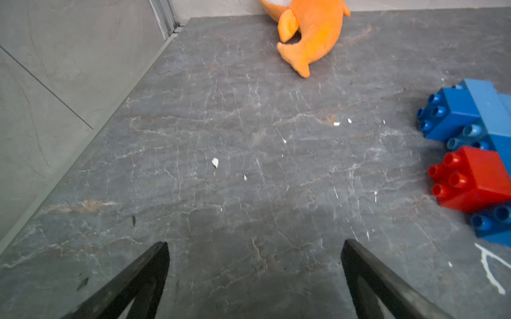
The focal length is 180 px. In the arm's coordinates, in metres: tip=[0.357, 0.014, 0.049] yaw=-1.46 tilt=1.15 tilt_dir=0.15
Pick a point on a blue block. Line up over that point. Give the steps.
Blue block: pixel (451, 111)
Spot straight below the gripper: (259, 265)
Gap right in the picture: about 0.161 m
Gap up in the picture: about 0.095 m
Picture right, in the arm's axes = (cos(yaw), sin(yaw)) = (cos(-1.46), sin(-1.46)) = (0.111, -0.994)
Picture up, in the arm's axes = (-sin(yaw), cos(yaw)) = (0.994, 0.111)
Move = gap right * picture right + gap up * picture up = 0.161 * (0.111, -0.994) + 0.095 * (0.994, 0.111) = (0.112, -0.149) m
New position = tip + move = (0.357, 0.014) + (0.112, -0.149) = (0.469, -0.135) m
Length of the move = sqrt(0.112^2 + (-0.149)^2) = 0.186 m
Lined up already (within 0.02 m)? 0.186 >= 0.02, so no
